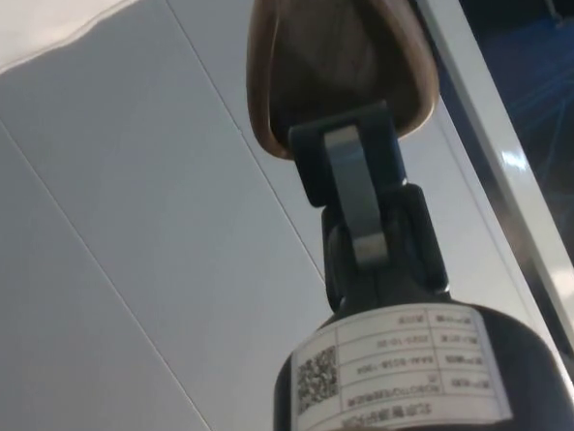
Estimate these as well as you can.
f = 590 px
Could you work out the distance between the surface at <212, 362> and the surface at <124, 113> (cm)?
59
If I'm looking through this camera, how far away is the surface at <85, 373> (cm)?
128
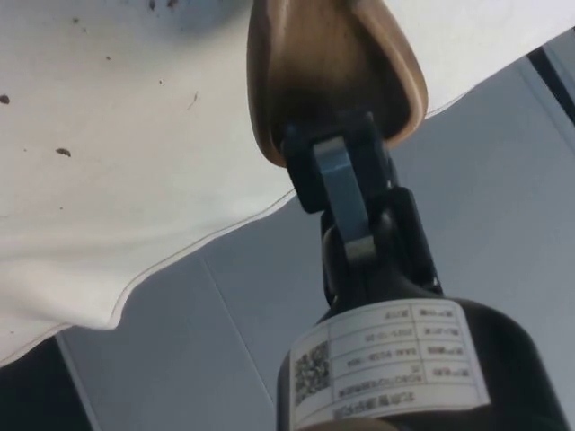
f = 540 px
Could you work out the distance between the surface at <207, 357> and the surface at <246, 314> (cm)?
12
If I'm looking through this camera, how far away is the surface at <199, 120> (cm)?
34
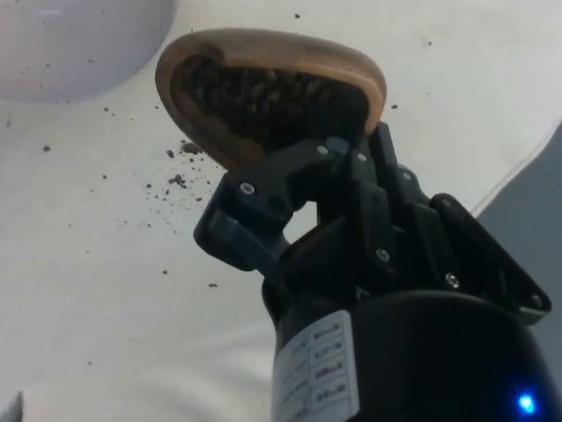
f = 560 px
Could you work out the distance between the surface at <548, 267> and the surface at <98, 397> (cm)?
89
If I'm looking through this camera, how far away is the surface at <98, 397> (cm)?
59
